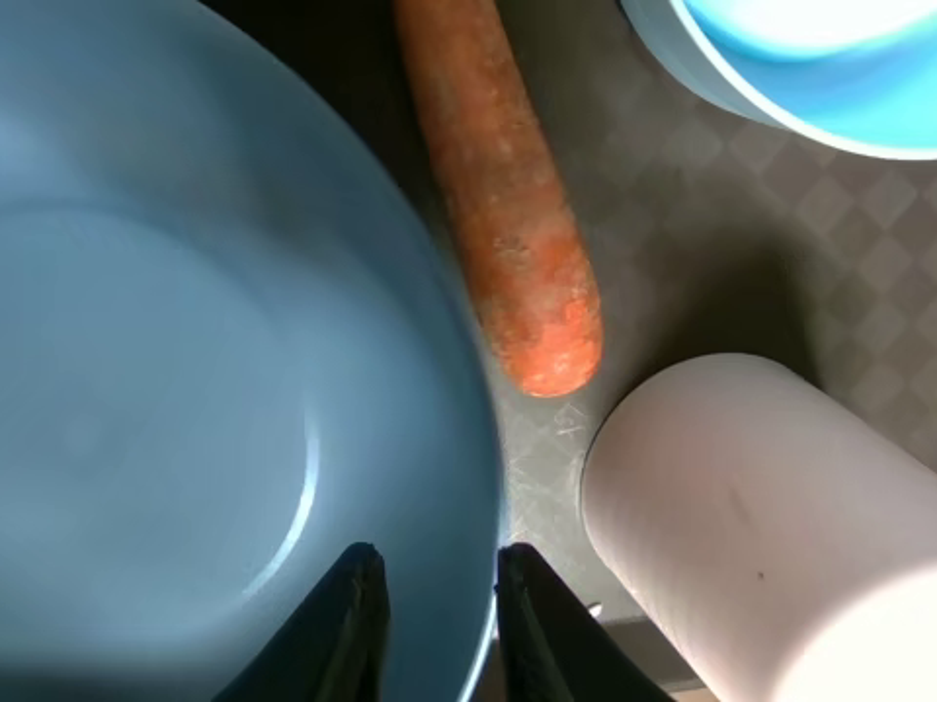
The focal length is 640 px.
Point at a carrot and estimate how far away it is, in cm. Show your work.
Position in the image: (514, 227)
Opposite edges: (447, 208), (556, 171)
Size in pixels = √((556 - 447)² + (208 - 171)²) = 115 px
Physical size ≈ 2.4 cm
Distance = focal length × physical size / size in pixels = 640 × 2.4 / 115 = 13.4 cm
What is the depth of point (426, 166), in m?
0.154
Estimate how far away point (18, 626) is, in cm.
17.1
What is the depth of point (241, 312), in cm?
15.6
